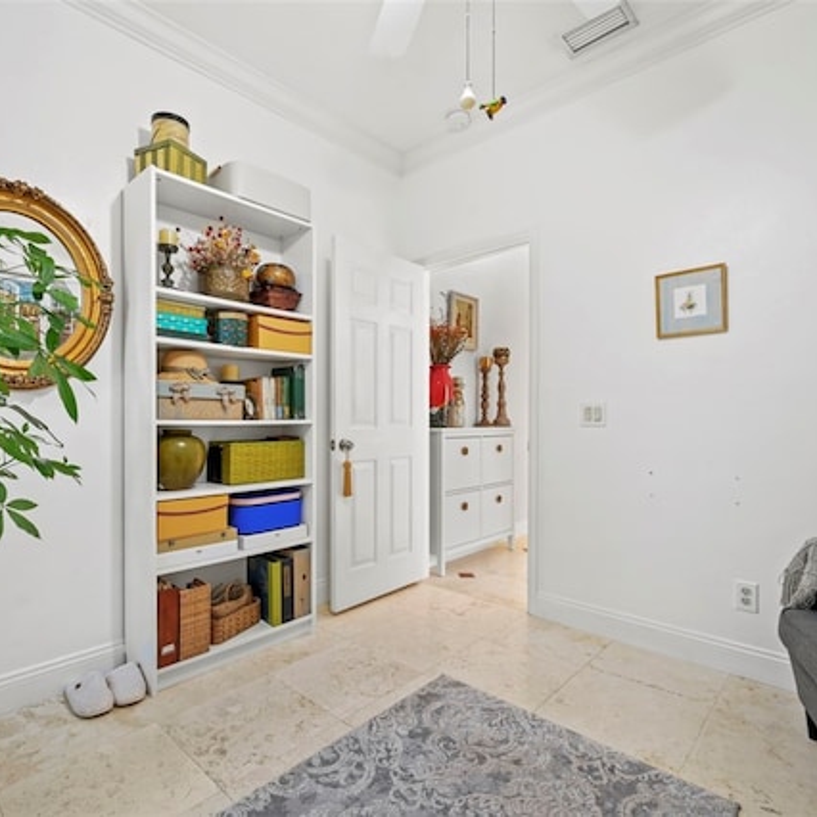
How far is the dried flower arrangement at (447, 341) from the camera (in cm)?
376.4
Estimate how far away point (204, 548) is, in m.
2.171
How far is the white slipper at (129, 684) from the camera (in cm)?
195.7
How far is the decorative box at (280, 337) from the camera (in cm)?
249.2
